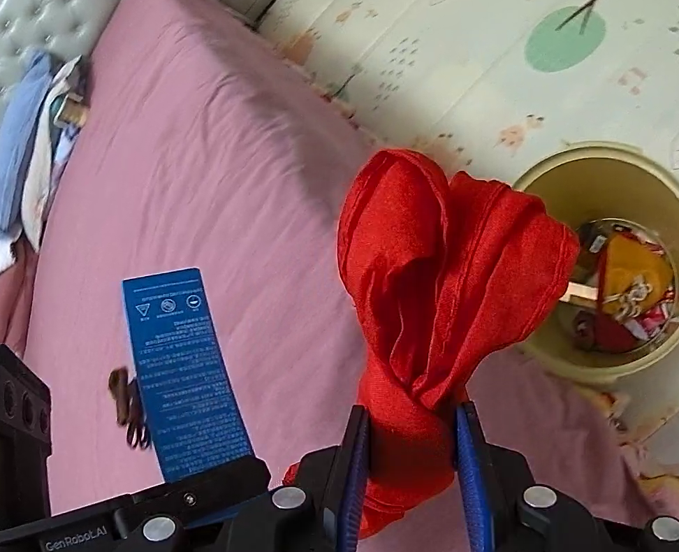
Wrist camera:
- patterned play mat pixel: x=552, y=15
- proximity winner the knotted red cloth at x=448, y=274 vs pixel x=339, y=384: the knotted red cloth at x=448, y=274
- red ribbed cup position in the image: not in this picture
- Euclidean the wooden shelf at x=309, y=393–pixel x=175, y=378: not in frame
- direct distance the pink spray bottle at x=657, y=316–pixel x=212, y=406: not in frame
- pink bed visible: yes
